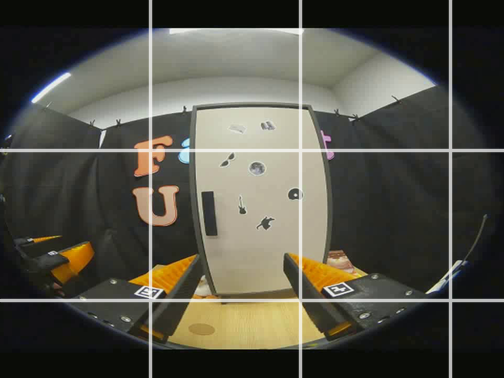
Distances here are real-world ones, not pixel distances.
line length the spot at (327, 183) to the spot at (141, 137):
110cm.
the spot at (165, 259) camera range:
88cm.
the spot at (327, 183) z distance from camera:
43cm.
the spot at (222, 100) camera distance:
103cm.
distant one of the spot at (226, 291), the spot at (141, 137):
The spot at (141, 137).
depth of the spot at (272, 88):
110cm.
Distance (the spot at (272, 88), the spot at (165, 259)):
180cm.
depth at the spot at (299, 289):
10cm.
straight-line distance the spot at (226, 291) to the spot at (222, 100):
134cm.
